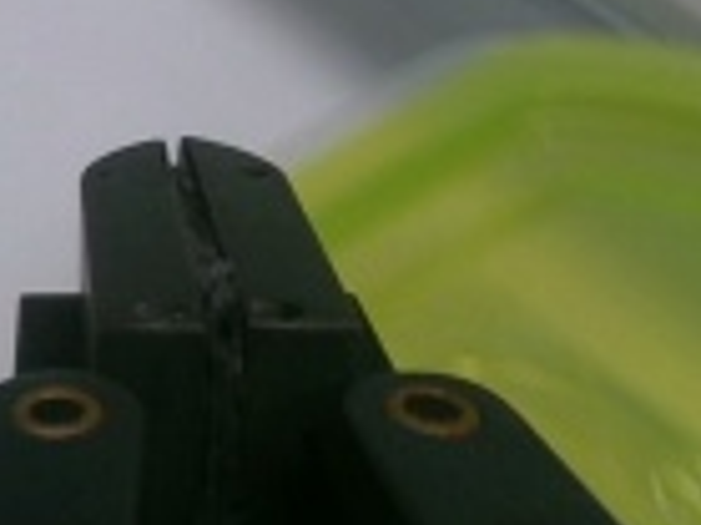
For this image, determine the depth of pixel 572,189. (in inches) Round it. 8 in.
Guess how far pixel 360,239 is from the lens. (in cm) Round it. 19 cm.
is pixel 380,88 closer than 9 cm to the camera No.
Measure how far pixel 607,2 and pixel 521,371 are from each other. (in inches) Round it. 3 in.
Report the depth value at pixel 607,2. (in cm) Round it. 22 cm.
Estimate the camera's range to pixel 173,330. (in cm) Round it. 8 cm.
